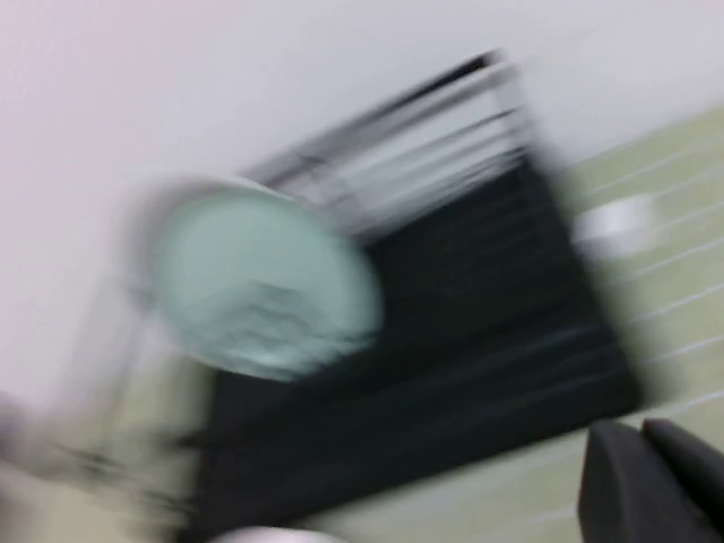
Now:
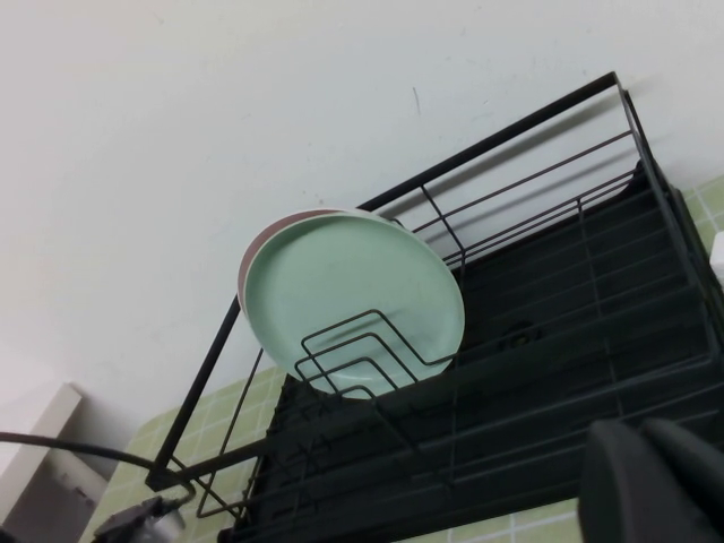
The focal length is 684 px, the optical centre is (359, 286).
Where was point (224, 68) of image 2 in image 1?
[114, 35]
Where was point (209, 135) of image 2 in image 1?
[101, 106]
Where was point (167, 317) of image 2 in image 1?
[65, 300]
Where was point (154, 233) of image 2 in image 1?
[45, 212]
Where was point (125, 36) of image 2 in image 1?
out of view
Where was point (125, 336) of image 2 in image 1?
[19, 322]
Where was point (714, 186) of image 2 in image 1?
[606, 157]
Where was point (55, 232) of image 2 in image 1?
out of view
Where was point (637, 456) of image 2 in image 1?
on the gripper
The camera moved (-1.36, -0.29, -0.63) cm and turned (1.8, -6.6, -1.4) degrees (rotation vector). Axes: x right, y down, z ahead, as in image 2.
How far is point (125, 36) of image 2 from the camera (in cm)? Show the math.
Same point in image 1: out of view, so can't triangulate
Depth by eye ≈ 65.7 cm
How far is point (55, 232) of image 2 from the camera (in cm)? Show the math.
Same point in image 1: out of view, so can't triangulate
Depth by eye ≈ 82.2 cm
